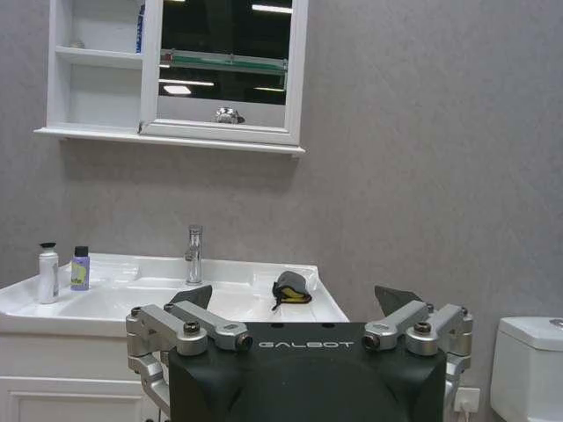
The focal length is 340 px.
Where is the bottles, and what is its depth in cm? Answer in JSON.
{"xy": [48, 273], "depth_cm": 83.3}
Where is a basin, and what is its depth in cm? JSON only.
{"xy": [133, 294], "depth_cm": 103.3}
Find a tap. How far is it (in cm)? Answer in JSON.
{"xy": [194, 251], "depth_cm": 108.0}
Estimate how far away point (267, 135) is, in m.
1.04
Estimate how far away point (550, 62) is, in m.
1.19
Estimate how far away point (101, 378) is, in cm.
70.9
